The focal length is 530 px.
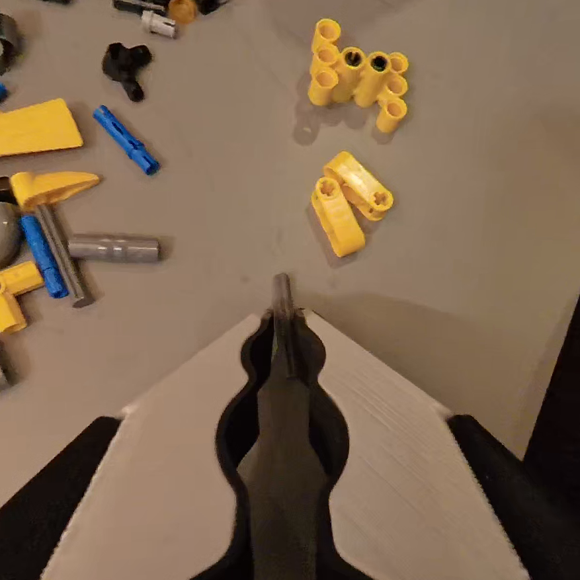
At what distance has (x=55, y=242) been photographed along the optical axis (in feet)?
0.495

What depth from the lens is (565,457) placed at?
0.159 m

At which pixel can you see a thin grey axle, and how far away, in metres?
(282, 293), 0.159 metres

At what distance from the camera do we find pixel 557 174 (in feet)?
0.621

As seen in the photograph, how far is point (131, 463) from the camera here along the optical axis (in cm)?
8.2

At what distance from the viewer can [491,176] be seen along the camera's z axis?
185 millimetres

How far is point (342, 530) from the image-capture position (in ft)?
0.230

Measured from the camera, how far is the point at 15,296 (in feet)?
0.479
